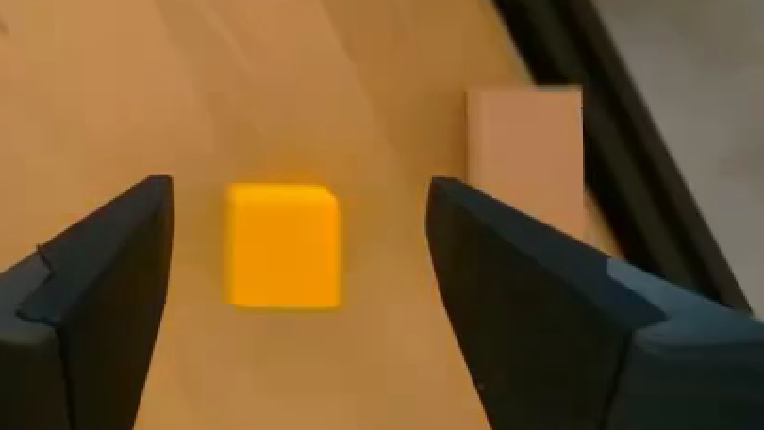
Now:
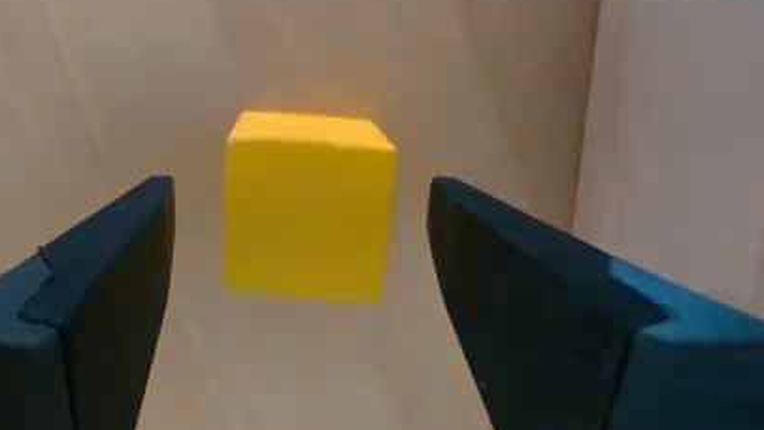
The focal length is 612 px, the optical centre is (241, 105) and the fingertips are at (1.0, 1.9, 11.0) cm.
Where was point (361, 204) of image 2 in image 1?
[318, 243]
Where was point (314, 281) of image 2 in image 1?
[287, 297]
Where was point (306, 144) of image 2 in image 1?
[278, 204]
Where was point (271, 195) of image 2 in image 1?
[254, 235]
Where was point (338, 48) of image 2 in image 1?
[292, 136]
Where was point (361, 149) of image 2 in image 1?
[311, 204]
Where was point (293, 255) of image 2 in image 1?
[271, 278]
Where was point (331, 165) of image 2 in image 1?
[295, 216]
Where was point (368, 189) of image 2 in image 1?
[322, 232]
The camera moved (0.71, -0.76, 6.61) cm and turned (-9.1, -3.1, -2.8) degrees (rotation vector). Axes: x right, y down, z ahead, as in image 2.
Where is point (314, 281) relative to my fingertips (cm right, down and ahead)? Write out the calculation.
In image 1: (287, 297)
Lens distortion: small
Without the rotation = (287, 297) rotated by (9.1, 3.1, 2.8) degrees = (311, 198)
Disparity in y = 198 - 281 = -83 px
Pixels from centre = 198 - 105 = 93 px
Depth = (focal length · move down - pixels from centre · move ahead) / disparity = (612 · (-0.76) - 93 · 6.61) / (-83) = (-465.12 - 614.73) / (-83) = -1079.85 / (-83) = 13.0 cm
Right of the camera = (x - centre x) · depth / focal length = (314 - 241) · 13.0 / 612 = 1.6 cm
Down from the camera = (y - centre y) · depth / focal length = (281 - 105) · 13.0 / 612 = 3.7 cm
Offset = (right, down, depth) - fingertips = (1.6, 3.7, 13.0) - (1.0, 1.9, 11.0) = (0.6, 1.8, 2.0) cm
Between the fingers? no
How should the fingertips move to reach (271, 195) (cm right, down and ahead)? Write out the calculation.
In image 1: (254, 235)
Lens distortion: small
Without the rotation = (254, 235) rotated by (9.1, 3.1, 2.8) degrees = (283, 137)
Disparity in y = 137 - 195 = -58 px
Pixels from centre = 137 - 105 = 32 px
Depth = (focal length · move down - pixels from centre · move ahead) / disparity = (612 · (-0.76) - 32 · 6.61) / (-58) = (-465.12 - 211.52) / (-58) = -676.64 / (-58) = 11.7 cm
Right of the camera = (x - centre x) · depth / focal length = (271 - 241) · 11.7 / 612 = 0.6 cm
Down from the camera = (y - centre y) · depth / focal length = (195 - 105) · 11.7 / 612 = 1.7 cm
Offset = (right, down, depth) - fingertips = (0.6, 1.7, 11.7) - (1.0, 1.9, 11.0) = (-0.4, -0.2, 0.7) cm
Between the fingers? maybe
